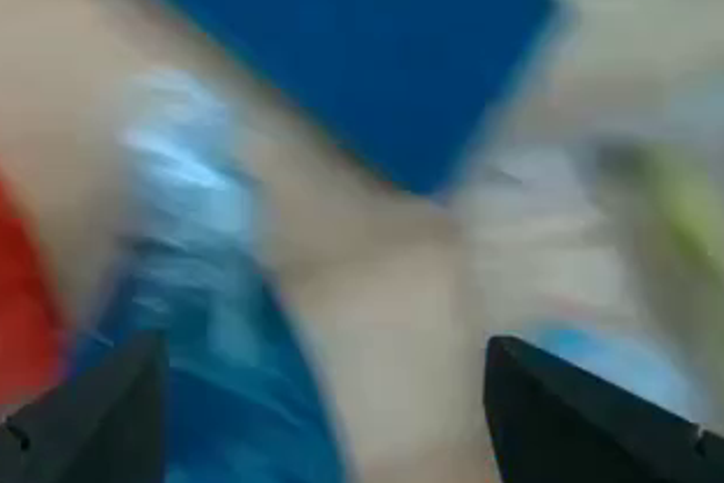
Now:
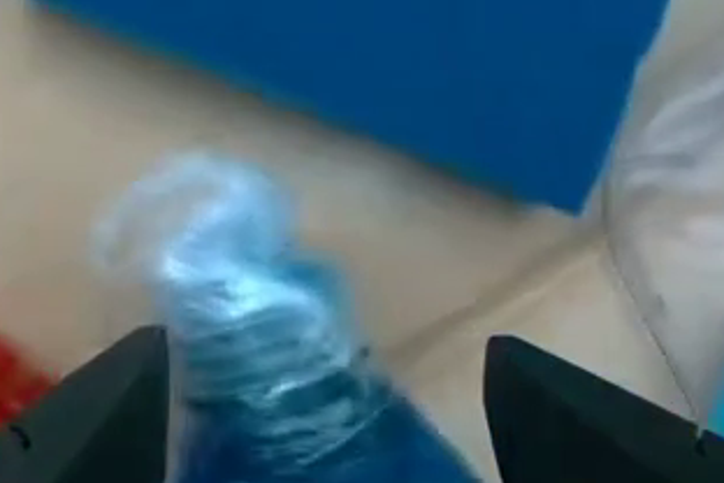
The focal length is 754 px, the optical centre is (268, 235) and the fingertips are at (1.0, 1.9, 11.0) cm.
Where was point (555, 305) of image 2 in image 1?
[407, 275]
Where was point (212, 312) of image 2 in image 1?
[164, 178]
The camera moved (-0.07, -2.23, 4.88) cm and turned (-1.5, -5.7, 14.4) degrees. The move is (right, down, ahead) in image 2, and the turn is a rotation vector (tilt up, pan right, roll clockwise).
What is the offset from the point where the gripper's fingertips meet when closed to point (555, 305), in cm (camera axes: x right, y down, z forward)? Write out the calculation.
In image 1: (407, 275)
Lens distortion: small
With the camera's turn undone = (407, 275) rotated by (1.5, 5.7, -14.4) degrees = (489, 210)
Disparity in y = 210 - 305 = -95 px
Pixels from centre = 210 - 235 = -25 px
Depth = (focal length * move down - pixels from centre * move ahead) / disparity = (754 * (-2.23) - (-25) * 4.88) / (-95) = (-1681.42 - (-122)) / (-95) = -1559.42 / (-95) = 16.4 cm
Right of the camera = (x - centre x) * depth / focal length = (555 - 268) * 16.4 / 754 = 6.2 cm
Down from the camera = (y - centre y) * depth / focal length = (305 - 235) * 16.4 / 754 = 1.5 cm
Offset = (right, down, depth) - fingertips = (6.2, 1.5, 16.4) - (1.0, 1.9, 11.0) = (5.2, -0.4, 5.4) cm
Is that point where the fingertips would close? no
